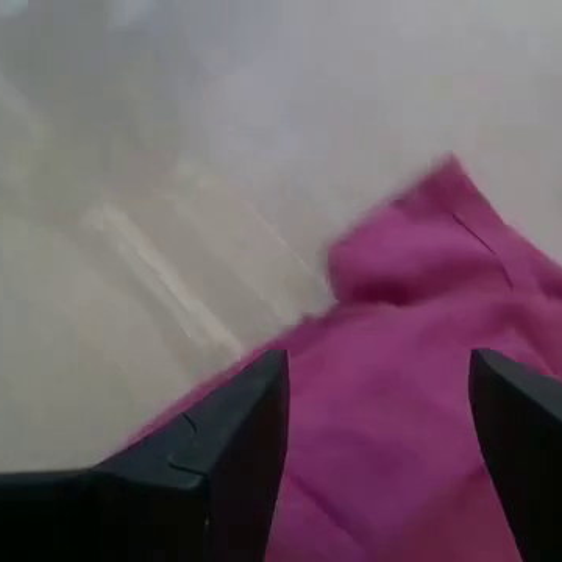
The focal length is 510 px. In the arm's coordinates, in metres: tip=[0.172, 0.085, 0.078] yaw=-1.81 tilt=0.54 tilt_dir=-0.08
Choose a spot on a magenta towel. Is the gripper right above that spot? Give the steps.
Magenta towel: pixel (447, 288)
Where the gripper would land: (385, 370)
Error right in the picture ≈ 0.023 m
Error up in the picture ≈ 0.030 m
Picture right, in the arm's axes = (cos(yaw), sin(yaw)) = (cos(-1.81), sin(-1.81)) = (-0.237, -0.972)
Picture up, in the arm's axes = (-sin(yaw), cos(yaw)) = (0.972, -0.237)
Move = error right * picture right + error up * picture up = 0.023 * (-0.237, -0.972) + 0.030 * (0.972, -0.237) = (0.024, -0.029) m
Target = tip + move = (0.172, 0.085) + (0.024, -0.029) = (0.196, 0.056) m
Length of the move = sqrt(0.024^2 + (-0.029)^2) = 0.038 m
Lined up (within 0.02 m)? 0.038 >= 0.02, so no
